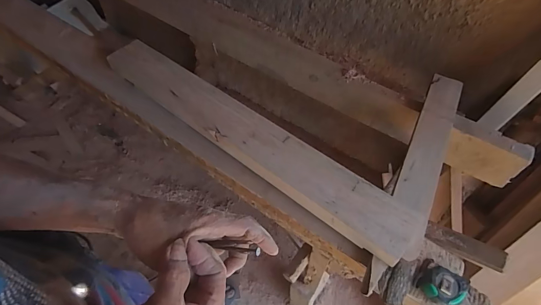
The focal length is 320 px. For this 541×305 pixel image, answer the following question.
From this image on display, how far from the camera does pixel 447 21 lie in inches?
37.70

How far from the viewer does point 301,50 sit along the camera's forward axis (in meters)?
1.029

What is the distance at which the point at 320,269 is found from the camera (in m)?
0.853

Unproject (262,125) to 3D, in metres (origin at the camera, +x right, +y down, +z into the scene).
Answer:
(-0.019, -0.064, 0.755)

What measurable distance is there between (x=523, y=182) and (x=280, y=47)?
87.6 cm

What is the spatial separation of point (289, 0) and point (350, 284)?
1.113 metres

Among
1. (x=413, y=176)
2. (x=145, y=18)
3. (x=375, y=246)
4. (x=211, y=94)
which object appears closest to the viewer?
(x=375, y=246)

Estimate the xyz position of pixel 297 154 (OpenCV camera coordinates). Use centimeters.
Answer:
(6.0, 0.5, 71.4)

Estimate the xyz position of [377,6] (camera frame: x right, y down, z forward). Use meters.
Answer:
(0.347, -0.474, 1.044)

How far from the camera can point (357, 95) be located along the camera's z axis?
3.159 ft

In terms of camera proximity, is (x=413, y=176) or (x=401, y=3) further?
(x=401, y=3)

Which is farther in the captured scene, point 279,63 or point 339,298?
point 339,298

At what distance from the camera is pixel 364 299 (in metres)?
1.232

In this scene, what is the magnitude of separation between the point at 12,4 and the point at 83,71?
15.65 inches

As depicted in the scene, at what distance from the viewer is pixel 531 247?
90.9cm

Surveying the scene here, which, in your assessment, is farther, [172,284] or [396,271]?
[396,271]

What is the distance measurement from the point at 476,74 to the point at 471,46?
8.8cm

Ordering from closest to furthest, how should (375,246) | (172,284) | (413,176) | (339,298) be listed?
1. (172,284)
2. (375,246)
3. (413,176)
4. (339,298)

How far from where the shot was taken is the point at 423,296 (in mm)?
606

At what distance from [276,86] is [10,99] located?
1.379 metres

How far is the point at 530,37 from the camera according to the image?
858 mm

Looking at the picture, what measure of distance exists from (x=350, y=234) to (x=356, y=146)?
0.915 m

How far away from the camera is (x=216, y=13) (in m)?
1.107
